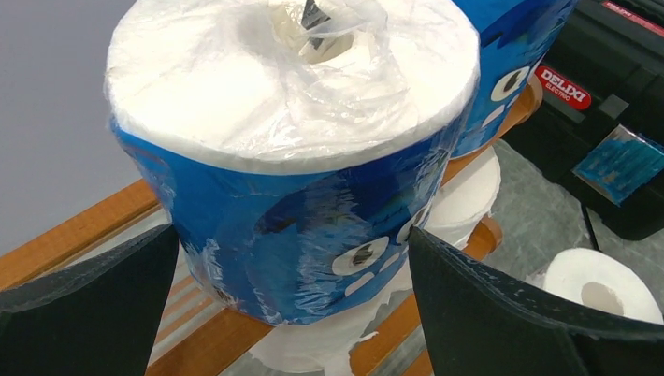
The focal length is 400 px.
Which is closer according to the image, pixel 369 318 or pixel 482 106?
pixel 482 106

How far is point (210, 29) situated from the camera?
114 millimetres

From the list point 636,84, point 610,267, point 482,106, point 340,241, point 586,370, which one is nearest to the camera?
point 586,370

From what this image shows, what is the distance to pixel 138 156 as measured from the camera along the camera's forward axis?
10.3cm

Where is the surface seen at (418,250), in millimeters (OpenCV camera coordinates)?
(29, 21, 137)

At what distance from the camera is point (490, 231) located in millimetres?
356

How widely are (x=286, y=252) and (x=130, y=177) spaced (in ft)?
1.530

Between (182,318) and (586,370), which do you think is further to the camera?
(182,318)

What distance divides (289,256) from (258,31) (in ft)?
0.216

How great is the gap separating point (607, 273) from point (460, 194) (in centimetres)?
25.0

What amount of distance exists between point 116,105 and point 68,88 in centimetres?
35.9

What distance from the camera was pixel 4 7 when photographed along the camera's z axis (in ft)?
1.000

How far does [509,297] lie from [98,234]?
177mm

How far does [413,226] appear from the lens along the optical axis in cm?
14.4

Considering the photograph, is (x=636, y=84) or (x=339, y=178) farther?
(x=636, y=84)

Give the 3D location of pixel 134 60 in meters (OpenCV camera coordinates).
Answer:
(-0.054, -0.035, 0.106)

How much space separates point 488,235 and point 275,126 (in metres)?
0.310

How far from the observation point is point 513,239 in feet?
1.837

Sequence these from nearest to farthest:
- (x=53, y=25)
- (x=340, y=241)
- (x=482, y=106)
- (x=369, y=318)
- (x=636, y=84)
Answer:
(x=340, y=241) → (x=482, y=106) → (x=369, y=318) → (x=53, y=25) → (x=636, y=84)

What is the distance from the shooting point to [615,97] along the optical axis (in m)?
0.492

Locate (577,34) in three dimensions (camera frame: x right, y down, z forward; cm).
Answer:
(29.5, -18.6, 50.1)

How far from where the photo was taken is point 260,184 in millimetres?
91

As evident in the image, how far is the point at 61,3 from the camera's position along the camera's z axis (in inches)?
12.93
